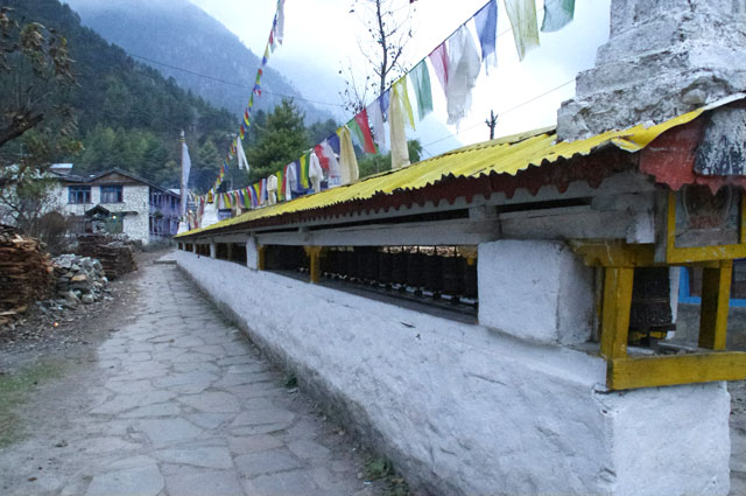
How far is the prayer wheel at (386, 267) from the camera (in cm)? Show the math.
Opposite edges: (385, 250), (386, 285)
Actual size ≈ 32.0 cm
Size in pixels = √((386 - 385)² + (285 - 250)²) = 35 px
Focal length ≈ 490 px
Distance from the camera = focal length × actual size / size in pixels = 490 × 32.0 / 35 = 448.0 cm
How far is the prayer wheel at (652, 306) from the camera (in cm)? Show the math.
Opposite edges: (652, 266), (652, 344)
Actual size ≈ 36.1 cm
Size in pixels = 344 - 266 = 78 px
Distance from the camera = focal length × actual size / size in pixels = 490 × 36.1 / 78 = 226.8 cm
